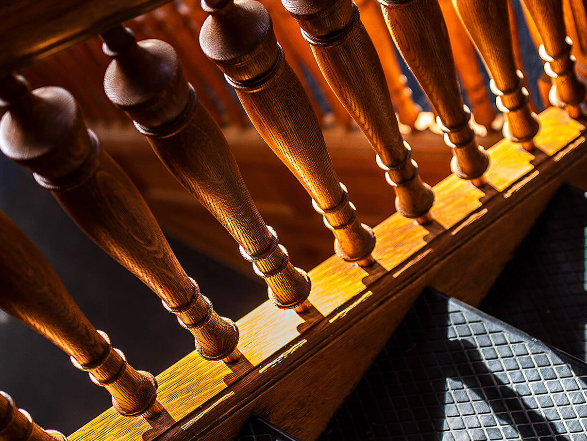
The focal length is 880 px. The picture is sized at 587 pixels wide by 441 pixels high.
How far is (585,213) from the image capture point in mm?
1615

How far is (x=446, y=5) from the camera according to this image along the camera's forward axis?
247cm

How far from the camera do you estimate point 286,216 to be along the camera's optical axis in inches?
163

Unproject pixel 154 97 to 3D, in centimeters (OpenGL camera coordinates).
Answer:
(-15, 13, -93)

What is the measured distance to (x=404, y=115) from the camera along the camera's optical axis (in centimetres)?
306

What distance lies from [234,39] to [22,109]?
27 centimetres

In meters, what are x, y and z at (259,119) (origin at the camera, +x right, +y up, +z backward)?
(-0.04, 0.13, -1.13)

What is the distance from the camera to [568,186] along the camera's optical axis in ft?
5.41

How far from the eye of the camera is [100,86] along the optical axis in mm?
3824

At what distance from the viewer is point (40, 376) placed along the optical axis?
4030 millimetres

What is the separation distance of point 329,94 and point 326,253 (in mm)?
1046

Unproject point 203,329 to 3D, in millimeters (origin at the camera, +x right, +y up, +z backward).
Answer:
(-128, -154, -1237)

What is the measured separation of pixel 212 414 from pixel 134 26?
2.28 m

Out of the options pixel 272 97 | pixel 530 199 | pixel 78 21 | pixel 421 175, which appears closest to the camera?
pixel 78 21

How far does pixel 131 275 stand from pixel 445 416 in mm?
3515

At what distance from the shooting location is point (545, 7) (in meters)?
1.51

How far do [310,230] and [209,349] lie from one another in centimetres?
290

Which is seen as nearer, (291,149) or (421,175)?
(291,149)

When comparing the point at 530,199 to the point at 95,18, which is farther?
the point at 530,199

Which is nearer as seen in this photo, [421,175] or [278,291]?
[278,291]

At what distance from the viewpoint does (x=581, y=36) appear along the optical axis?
5.43ft

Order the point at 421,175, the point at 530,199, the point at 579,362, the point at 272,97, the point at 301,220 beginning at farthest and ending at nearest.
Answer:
the point at 301,220
the point at 421,175
the point at 530,199
the point at 579,362
the point at 272,97

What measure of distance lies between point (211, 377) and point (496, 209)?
0.59 meters
